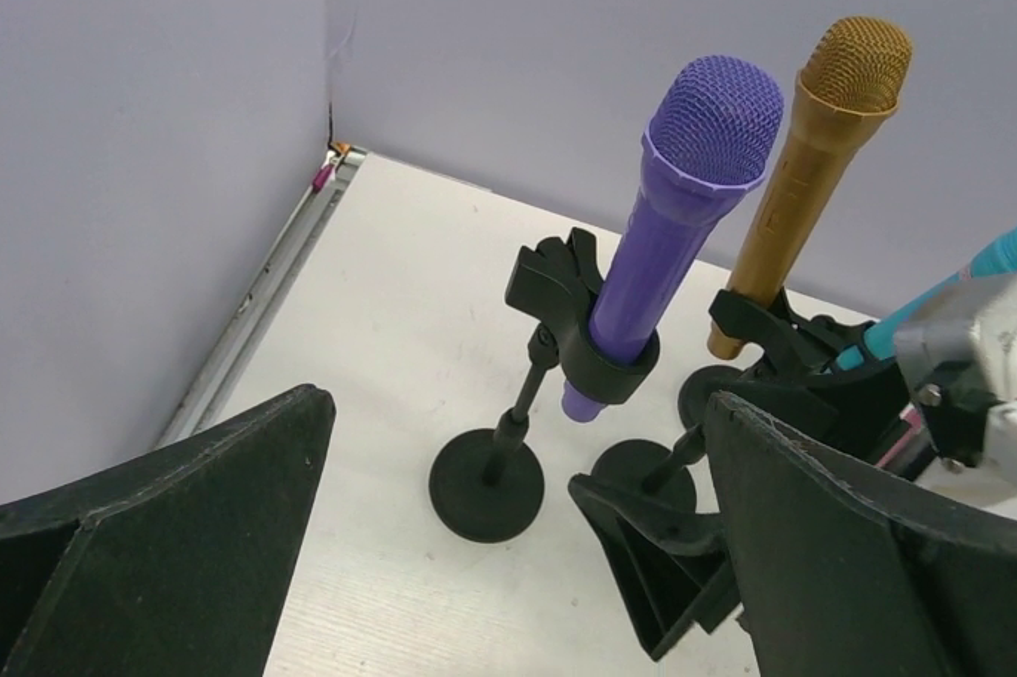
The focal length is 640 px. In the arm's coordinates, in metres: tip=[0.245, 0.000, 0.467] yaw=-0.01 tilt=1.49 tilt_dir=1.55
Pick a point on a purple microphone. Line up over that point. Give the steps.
Purple microphone: at (709, 137)
Where the gripper would land: (400, 662)
Gap right in the image ≈ 0.065 m
Gap up in the image ≈ 0.113 m
Image right, in the arm's axes = (cos(yaw), sin(yaw)) = (cos(-0.01), sin(-0.01)) = (1.000, -0.010)
Image up, in the arm's axes = (-sin(yaw), cos(yaw)) = (0.010, 1.000)
Move = gap right · image right + gap up · image up = 0.065 · (1.000, -0.010) + 0.113 · (0.010, 1.000) = (0.066, 0.112) m
Goal = tip + move = (0.245, 0.000) + (0.066, 0.112) = (0.311, 0.112) m
Length of the move = √(0.066² + 0.112²) = 0.130 m
Already lined up (within 0.02 m)? 0.130 ≥ 0.02, so no
